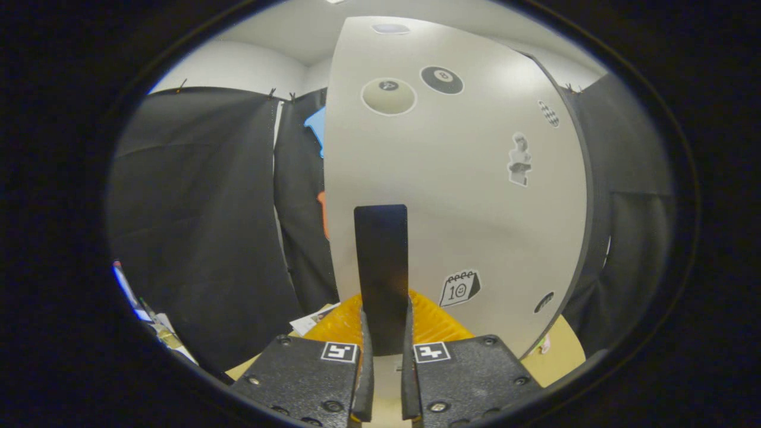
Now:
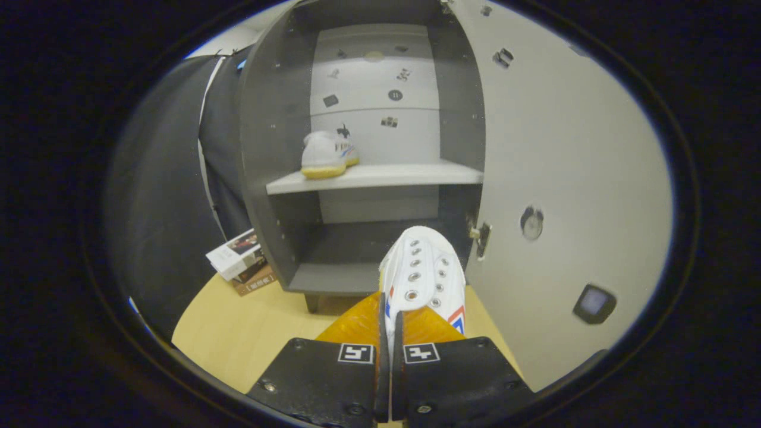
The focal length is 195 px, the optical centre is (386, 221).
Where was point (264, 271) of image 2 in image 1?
hidden
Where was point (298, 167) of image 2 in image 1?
hidden
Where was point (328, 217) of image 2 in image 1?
hidden
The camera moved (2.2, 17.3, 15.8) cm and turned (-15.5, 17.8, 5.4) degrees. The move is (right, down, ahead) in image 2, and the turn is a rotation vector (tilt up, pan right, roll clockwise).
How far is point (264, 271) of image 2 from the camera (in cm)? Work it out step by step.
Same point in image 1: hidden, so can't triangulate
Depth ≈ 46.1 cm
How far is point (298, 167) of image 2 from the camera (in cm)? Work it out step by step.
Same point in image 1: hidden, so can't triangulate
Depth ≈ 37.6 cm
